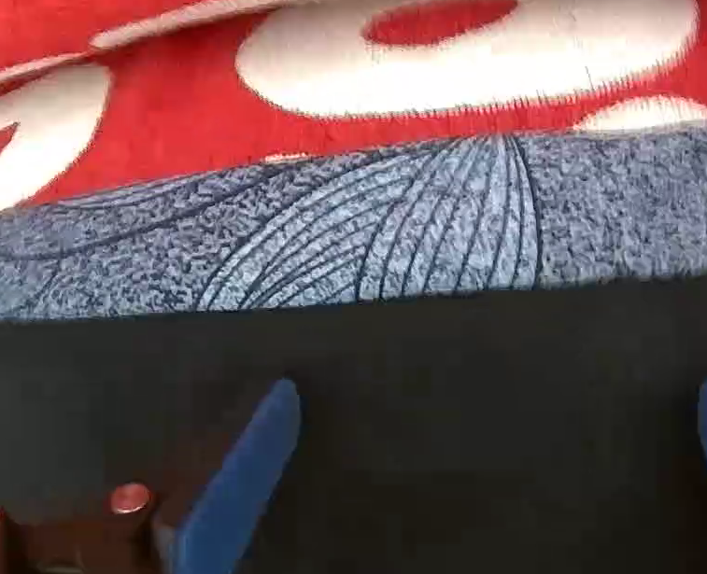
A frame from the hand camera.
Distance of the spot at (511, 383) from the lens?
About 11.0 cm.
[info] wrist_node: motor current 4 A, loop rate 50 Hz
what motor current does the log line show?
4 A
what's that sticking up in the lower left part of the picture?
it's a blue finger of the gripper.
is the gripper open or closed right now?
it's open, with its two sides spread well apart.
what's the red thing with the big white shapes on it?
it looks like a piece of patterned fabric, maybe a sheet or cover.
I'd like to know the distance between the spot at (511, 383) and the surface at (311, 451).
Just about 4.4 cm.
